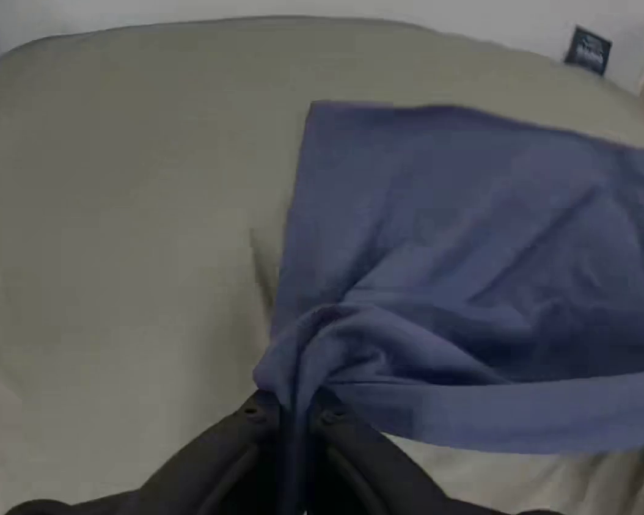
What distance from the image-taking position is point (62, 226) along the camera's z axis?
25.7 cm

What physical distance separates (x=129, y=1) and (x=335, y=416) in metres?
1.008

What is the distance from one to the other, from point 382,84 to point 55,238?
45.1cm

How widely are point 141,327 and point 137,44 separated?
0.620 m

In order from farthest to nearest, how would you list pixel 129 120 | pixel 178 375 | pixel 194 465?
1. pixel 129 120
2. pixel 178 375
3. pixel 194 465

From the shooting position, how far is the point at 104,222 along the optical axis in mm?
264

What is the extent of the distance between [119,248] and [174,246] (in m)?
0.049

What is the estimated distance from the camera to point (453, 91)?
1.530 ft

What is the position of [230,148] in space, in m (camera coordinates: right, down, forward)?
(-0.092, -0.110, 0.331)

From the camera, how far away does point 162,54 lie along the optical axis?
495 mm

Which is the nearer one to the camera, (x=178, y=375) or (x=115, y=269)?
(x=178, y=375)

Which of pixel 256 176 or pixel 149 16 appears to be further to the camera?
pixel 149 16

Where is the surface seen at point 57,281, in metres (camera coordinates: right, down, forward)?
(-0.212, 0.021, 0.224)

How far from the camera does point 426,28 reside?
0.713m

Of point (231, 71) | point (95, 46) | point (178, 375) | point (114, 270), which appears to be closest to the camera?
point (178, 375)

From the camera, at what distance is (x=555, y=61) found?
28.83 inches

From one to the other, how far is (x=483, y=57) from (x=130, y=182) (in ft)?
2.355

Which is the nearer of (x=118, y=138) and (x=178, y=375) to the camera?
(x=178, y=375)

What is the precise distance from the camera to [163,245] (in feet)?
0.835

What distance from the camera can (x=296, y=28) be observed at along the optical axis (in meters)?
0.605

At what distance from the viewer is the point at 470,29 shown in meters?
0.733

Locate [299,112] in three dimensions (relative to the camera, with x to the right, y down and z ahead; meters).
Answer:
(-0.025, -0.170, 0.382)
